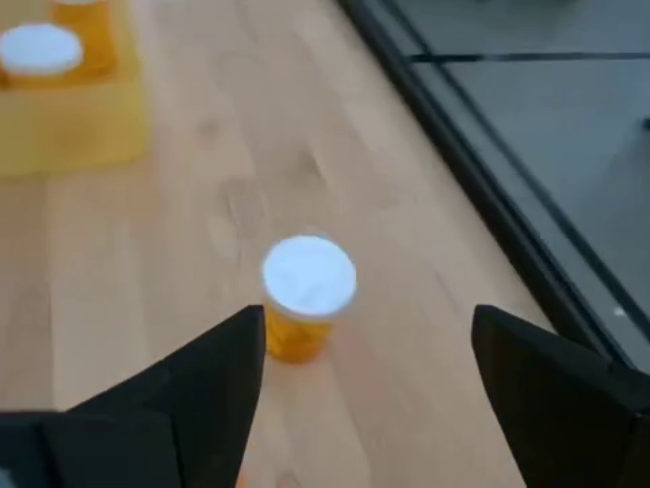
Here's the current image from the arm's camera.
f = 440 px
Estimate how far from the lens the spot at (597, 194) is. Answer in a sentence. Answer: The depth is 1.80 m.
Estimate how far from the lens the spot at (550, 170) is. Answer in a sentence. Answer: The depth is 1.83 m.
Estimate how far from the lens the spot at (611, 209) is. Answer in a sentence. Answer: The depth is 1.76 m.
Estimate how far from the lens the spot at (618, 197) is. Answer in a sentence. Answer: The depth is 1.81 m.
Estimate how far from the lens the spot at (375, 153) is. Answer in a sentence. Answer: The depth is 0.37 m.
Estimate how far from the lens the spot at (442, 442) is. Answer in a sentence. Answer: The depth is 0.24 m.
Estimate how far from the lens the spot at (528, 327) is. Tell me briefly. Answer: Maybe 0.09 m.
